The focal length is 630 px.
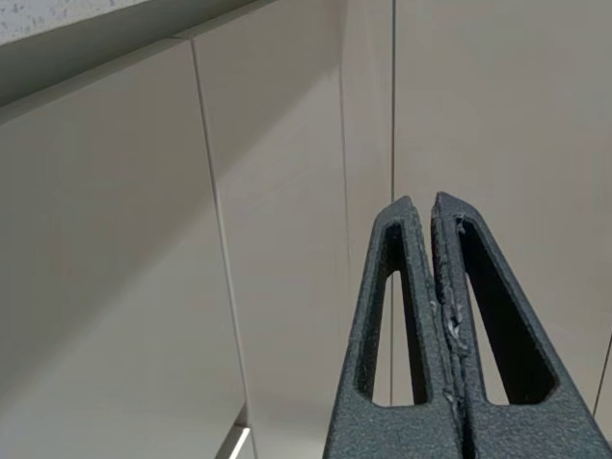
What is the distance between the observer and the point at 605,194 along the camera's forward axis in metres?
0.739

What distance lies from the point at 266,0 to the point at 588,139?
419 millimetres

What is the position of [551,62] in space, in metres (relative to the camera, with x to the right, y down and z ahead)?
(0.279, -0.191, 0.694)

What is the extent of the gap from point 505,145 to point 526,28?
5.47 inches

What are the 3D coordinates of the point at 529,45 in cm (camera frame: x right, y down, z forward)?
(25.3, -20.9, 69.5)

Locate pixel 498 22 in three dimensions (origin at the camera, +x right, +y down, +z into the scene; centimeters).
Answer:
(21.6, -23.3, 69.5)

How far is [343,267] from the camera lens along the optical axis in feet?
2.674

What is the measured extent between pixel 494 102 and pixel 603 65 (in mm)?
127

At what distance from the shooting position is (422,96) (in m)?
0.761

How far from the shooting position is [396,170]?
81.8 centimetres

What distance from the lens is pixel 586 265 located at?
792mm

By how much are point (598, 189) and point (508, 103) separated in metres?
0.156

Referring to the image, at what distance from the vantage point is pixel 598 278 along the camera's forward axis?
794 millimetres

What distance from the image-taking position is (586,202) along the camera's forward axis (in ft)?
2.469

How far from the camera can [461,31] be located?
2.337 feet

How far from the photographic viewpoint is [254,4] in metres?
0.525
